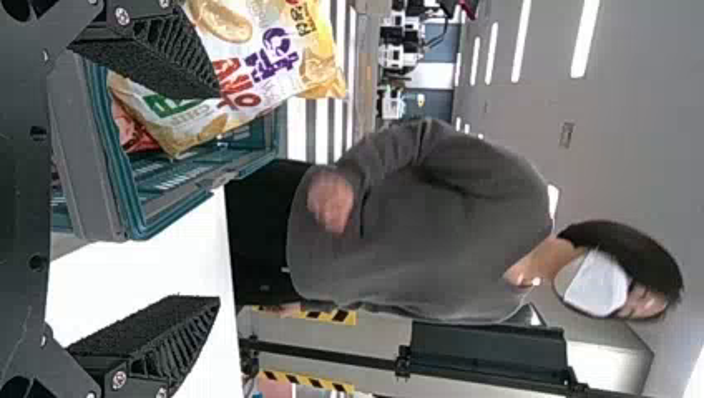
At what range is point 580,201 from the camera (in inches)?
132.40

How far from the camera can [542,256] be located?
773mm

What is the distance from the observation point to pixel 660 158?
234.7 cm

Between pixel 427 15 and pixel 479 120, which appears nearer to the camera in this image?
pixel 479 120

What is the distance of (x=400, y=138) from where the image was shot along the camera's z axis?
77.6 cm

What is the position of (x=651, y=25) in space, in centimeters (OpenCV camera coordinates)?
(213.5, -122.8, 254.7)

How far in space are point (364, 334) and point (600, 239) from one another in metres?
2.12

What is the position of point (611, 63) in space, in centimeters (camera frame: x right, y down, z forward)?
(218.7, -112.9, 300.4)

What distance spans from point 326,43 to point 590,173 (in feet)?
11.75

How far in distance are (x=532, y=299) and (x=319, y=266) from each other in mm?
2593

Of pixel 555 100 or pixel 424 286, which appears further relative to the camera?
pixel 555 100

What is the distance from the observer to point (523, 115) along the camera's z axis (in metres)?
5.29

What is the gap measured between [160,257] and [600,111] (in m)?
3.69

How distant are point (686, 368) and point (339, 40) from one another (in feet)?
15.06

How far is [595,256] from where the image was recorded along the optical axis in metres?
0.72

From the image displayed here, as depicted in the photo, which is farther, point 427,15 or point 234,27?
point 427,15

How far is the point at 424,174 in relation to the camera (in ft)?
2.62

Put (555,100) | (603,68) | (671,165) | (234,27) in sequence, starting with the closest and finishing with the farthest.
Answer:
(234,27) → (671,165) → (603,68) → (555,100)

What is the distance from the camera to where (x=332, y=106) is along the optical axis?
188.04 inches

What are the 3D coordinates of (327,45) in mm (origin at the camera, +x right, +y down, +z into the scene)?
(-26, -162, 382)

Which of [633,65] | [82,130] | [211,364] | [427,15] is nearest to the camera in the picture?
[82,130]

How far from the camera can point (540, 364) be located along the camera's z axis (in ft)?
5.45

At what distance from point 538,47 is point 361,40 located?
9.579ft
